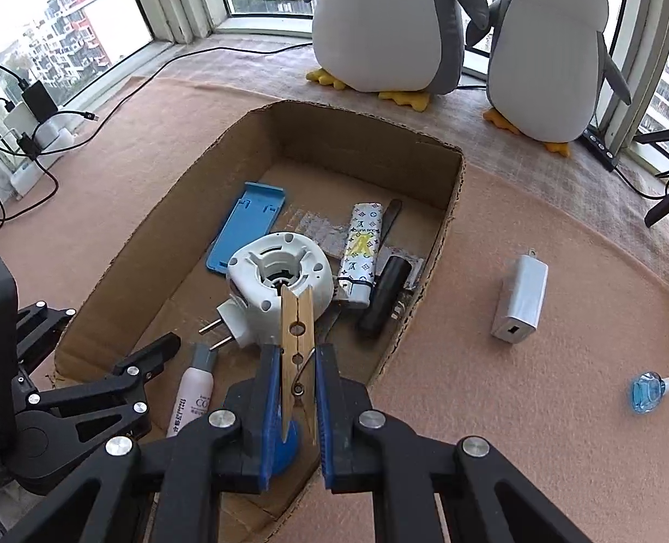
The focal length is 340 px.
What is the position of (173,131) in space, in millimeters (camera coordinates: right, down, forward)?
(-189, -169, 344)

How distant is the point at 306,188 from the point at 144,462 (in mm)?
240

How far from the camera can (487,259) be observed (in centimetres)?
23.5

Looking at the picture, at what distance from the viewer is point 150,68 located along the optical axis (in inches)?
18.02

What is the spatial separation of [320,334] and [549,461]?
18.0 cm

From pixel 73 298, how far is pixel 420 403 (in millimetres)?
303

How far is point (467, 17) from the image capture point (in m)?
0.264

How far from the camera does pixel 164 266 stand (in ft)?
0.719

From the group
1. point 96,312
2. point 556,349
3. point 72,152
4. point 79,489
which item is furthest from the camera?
point 72,152

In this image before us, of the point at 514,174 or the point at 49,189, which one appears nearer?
the point at 514,174

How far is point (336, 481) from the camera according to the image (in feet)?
0.210

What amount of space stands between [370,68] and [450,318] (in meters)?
0.268

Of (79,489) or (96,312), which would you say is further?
(96,312)

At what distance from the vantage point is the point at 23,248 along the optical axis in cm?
27.9

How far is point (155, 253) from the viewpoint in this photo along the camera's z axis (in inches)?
8.19

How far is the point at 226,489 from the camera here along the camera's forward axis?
61 millimetres

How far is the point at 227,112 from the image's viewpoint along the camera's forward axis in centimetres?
34.9

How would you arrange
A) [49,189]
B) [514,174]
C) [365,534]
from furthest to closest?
[49,189] > [514,174] > [365,534]

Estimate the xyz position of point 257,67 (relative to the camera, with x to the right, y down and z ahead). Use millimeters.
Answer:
(-102, -290, 406)

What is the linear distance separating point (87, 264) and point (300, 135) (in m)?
0.234

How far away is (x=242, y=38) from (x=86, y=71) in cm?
29.5

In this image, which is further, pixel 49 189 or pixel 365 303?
pixel 49 189

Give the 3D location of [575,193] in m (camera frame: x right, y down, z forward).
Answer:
(0.241, -0.074, 0.264)
